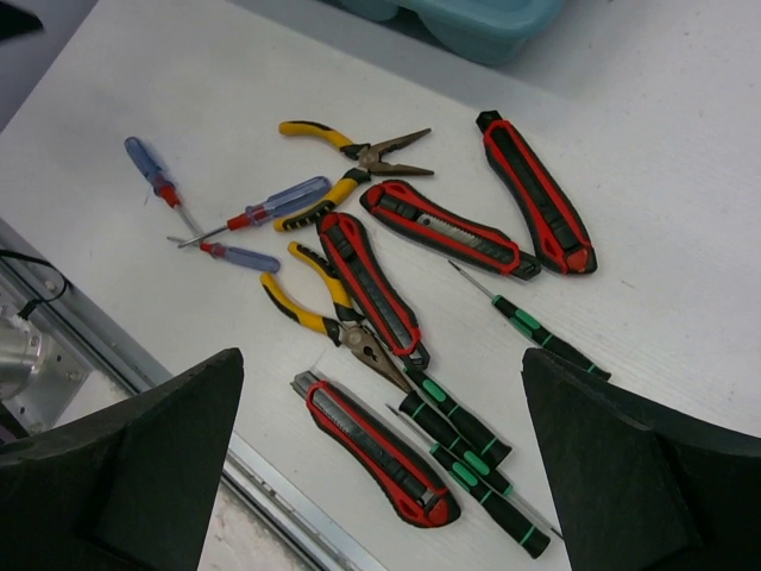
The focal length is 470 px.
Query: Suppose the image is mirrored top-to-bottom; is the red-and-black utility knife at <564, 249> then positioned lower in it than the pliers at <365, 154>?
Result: No
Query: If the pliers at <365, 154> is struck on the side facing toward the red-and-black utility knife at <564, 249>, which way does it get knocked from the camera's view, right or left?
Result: Left
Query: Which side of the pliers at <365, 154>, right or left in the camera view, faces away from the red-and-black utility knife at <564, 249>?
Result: Left
